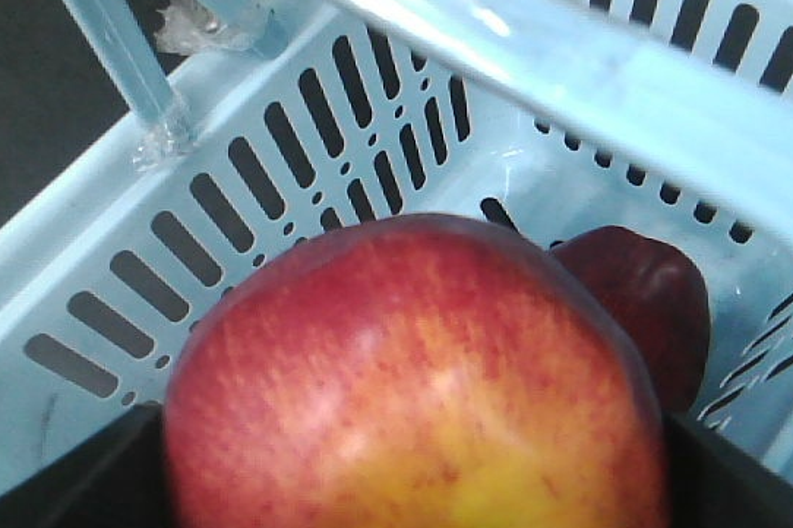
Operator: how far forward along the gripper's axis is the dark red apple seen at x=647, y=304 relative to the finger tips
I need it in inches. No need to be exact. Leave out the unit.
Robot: 5
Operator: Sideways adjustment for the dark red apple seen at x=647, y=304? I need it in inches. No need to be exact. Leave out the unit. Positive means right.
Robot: 3
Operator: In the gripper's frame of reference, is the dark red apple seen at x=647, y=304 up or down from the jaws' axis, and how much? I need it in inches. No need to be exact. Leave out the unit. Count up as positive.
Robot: -1
